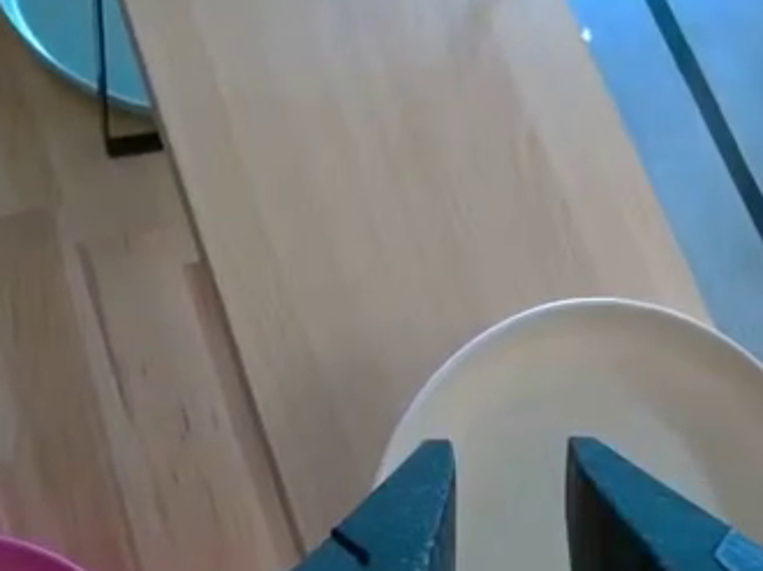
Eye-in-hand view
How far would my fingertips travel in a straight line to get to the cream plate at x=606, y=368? 16.5 cm.
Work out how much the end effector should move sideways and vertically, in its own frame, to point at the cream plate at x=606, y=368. Right by 4.7 cm, down by 4.6 cm.
